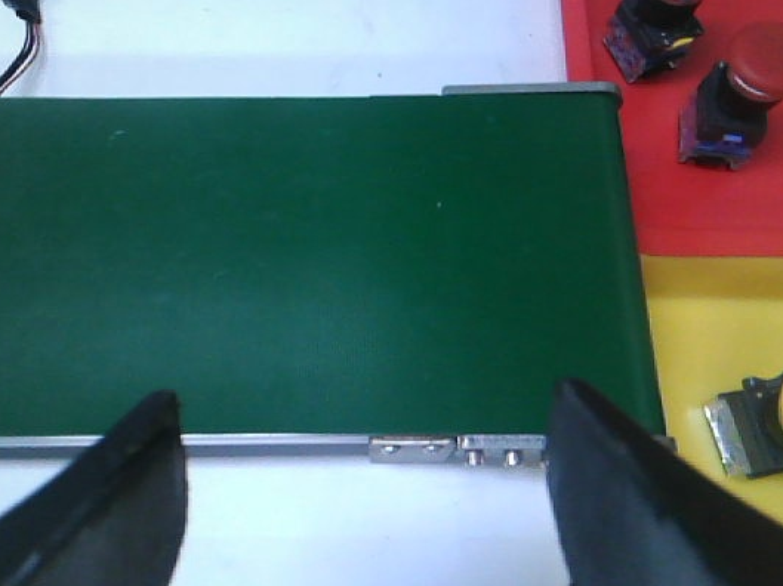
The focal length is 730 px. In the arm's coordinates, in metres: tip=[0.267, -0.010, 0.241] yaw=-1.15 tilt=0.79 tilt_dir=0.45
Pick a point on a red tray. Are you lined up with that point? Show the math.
Red tray: pixel (771, 207)
Going straight down, the gripper lands at: (393, 532)
Gap right in the picture ≈ 0.195 m
Gap up in the picture ≈ 0.149 m
Picture right, in the arm's axes = (cos(yaw), sin(yaw)) = (cos(-1.15), sin(-1.15)) = (0.408, -0.913)
Picture up, in the arm's axes = (-sin(yaw), cos(yaw)) = (0.913, 0.408)
Move = gap right × picture right + gap up × picture up = 0.195 × (0.408, -0.913) + 0.149 × (0.913, 0.408) = (0.216, -0.117) m
New position = tip + move = (0.267, -0.010) + (0.216, -0.117) = (0.483, -0.127) m
Distance to move = √(0.216² + (-0.117)²) = 0.246 m
Lined up (within 0.02 m)? 0.246 ≥ 0.02, so no
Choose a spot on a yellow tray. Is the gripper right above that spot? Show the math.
Yellow tray: pixel (731, 318)
Going straight down, the gripper lands at: (393, 532)
Gap right in the picture ≈ 0.164 m
Gap up in the picture ≈ 0.093 m
Picture right, in the arm's axes = (cos(yaw), sin(yaw)) = (cos(-1.15), sin(-1.15)) = (0.408, -0.913)
Picture up, in the arm's axes = (-sin(yaw), cos(yaw)) = (0.913, 0.408)
Move = gap right × picture right + gap up × picture up = 0.164 × (0.408, -0.913) + 0.093 × (0.913, 0.408) = (0.152, -0.112) m
New position = tip + move = (0.267, -0.010) + (0.152, -0.112) = (0.419, -0.122) m
Distance to move = √(0.152² + (-0.112)²) = 0.189 m
Lined up (within 0.02 m)? 0.189 ≥ 0.02, so no
